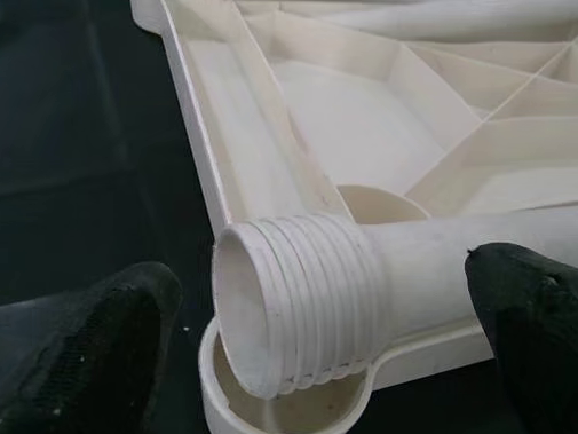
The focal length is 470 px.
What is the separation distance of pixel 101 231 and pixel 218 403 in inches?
4.90

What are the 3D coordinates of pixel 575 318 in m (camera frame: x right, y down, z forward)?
(0.042, 0.015, 0.069)

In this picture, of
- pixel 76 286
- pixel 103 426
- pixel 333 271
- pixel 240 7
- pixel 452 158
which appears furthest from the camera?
pixel 240 7

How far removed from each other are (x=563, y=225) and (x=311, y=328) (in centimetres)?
12.4

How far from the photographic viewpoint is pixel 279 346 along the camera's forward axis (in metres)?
0.119

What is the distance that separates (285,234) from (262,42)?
0.271 meters

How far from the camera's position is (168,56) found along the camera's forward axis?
33.0 centimetres

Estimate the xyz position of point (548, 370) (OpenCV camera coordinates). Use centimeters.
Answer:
(4.1, 2.4, 7.3)

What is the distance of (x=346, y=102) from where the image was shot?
0.334 m

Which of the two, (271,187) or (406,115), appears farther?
(406,115)

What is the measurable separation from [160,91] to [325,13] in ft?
0.504

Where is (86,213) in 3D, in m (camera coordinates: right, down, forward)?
(-0.105, -0.002, 0.244)

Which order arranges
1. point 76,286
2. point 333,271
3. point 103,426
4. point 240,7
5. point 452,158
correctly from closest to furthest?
point 103,426
point 333,271
point 76,286
point 452,158
point 240,7

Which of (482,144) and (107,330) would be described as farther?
(482,144)

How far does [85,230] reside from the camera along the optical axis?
238mm

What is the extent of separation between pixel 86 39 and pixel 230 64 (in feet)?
0.413

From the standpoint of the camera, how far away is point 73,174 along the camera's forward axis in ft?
0.859

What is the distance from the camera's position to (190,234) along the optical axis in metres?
0.245

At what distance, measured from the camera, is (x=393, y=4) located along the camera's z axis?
0.405m

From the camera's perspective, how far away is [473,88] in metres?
0.356

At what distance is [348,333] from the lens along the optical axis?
0.125 metres

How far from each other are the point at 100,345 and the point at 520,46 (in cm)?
45.0

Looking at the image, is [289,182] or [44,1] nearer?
[289,182]
